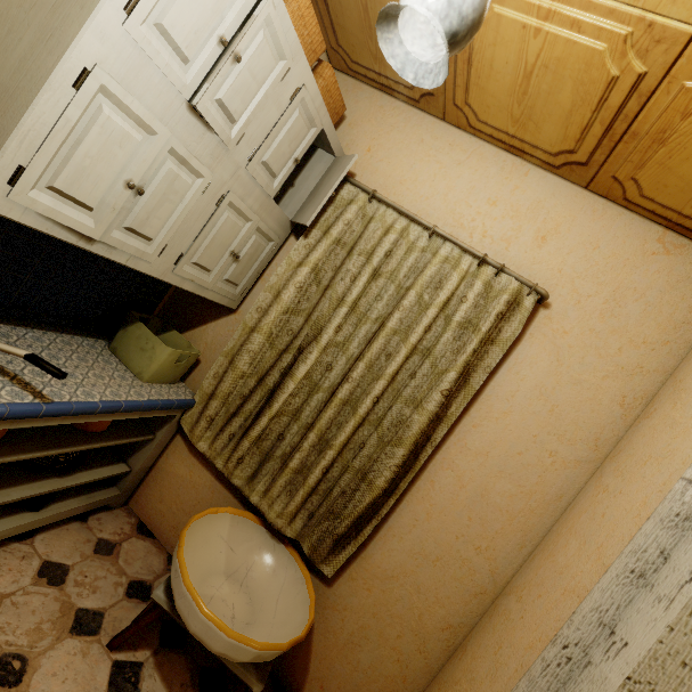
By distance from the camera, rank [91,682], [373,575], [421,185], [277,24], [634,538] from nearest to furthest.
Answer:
[634,538] → [277,24] → [91,682] → [373,575] → [421,185]

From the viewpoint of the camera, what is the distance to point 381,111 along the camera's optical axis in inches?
84.4

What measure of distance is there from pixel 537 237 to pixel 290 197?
136 centimetres

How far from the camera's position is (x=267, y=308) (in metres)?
2.05

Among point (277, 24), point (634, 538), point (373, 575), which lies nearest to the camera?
point (634, 538)

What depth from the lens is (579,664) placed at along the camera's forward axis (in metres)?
1.03

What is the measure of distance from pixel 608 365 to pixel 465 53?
1530 mm

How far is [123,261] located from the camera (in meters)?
1.40

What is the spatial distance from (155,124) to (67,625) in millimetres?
1971

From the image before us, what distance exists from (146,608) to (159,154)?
1898 mm

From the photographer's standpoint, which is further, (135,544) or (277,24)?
(135,544)

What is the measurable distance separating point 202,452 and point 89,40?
179 cm

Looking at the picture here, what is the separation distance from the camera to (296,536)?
1879 mm

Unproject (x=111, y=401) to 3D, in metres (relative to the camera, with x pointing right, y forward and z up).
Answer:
(-1.01, 1.57, -0.24)

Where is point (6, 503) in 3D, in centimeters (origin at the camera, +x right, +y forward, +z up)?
(-139, 150, -64)

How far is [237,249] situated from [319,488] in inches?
50.7

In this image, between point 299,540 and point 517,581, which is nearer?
point 517,581

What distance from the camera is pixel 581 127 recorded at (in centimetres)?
152

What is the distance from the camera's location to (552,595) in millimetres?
1350

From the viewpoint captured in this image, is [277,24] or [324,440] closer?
[277,24]

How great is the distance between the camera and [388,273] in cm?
188

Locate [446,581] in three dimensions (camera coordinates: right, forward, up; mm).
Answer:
(477, 1758, -1122)

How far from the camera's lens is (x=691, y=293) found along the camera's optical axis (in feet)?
5.42
